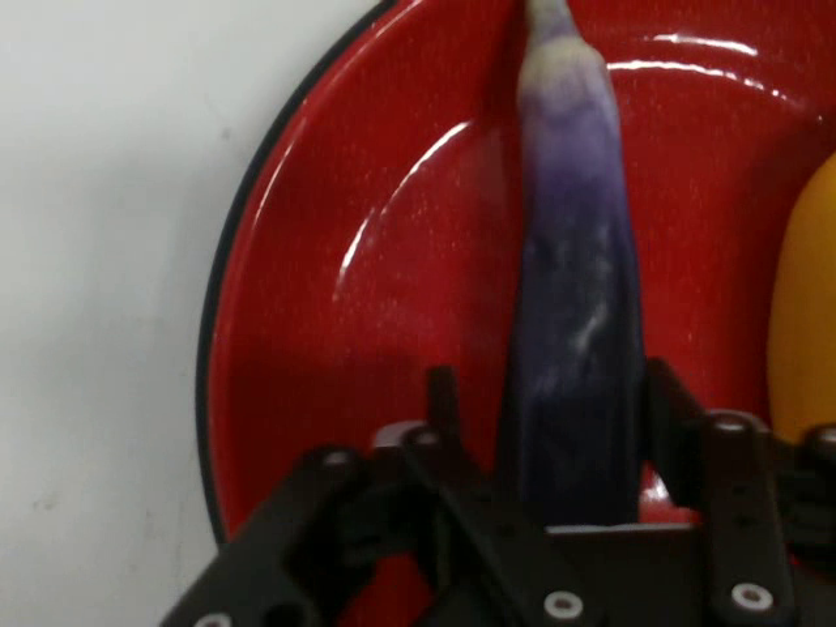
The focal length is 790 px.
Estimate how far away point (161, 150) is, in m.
0.213
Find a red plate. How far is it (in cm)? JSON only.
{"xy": [363, 271], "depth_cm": 20.7}
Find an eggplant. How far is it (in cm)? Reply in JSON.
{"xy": [567, 450], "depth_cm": 18.1}
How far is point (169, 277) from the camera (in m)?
0.212
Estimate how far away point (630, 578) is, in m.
0.108
